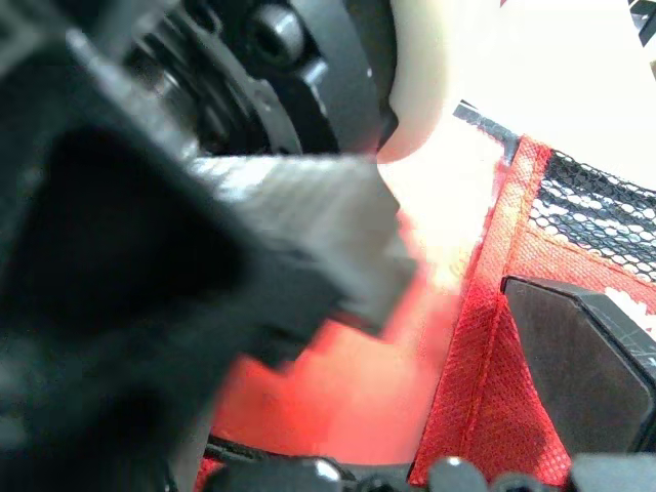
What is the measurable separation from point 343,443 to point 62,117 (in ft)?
0.285

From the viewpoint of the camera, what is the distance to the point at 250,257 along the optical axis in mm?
43

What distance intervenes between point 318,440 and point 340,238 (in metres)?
0.066

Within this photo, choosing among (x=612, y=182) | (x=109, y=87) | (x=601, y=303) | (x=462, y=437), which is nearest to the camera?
(x=109, y=87)

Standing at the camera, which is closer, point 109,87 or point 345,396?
point 109,87

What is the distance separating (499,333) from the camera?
10.7 cm

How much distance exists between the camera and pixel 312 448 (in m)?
0.094

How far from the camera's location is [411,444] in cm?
9.7

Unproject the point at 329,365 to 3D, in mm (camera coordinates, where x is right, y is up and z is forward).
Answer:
(0, -30, 102)

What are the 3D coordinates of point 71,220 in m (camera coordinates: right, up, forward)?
(-0.027, 0.003, 0.043)

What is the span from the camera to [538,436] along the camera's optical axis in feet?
0.347

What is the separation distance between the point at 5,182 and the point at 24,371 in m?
0.020

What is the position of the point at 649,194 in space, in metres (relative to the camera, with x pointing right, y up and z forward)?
(0.114, 0.019, 0.141)

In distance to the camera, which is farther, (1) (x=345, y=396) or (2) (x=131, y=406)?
(1) (x=345, y=396)

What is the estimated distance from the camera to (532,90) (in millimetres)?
161

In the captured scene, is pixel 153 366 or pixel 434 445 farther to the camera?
pixel 434 445

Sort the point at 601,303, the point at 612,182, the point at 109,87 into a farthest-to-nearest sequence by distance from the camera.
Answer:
the point at 612,182, the point at 601,303, the point at 109,87

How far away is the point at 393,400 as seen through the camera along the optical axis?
0.101 metres

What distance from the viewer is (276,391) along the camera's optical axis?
0.096 meters

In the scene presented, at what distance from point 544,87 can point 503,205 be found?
7.2cm

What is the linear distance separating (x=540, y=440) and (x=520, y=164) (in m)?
0.086

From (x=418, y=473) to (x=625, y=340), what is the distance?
2.21 inches

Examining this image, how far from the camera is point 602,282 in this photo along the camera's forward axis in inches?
4.96
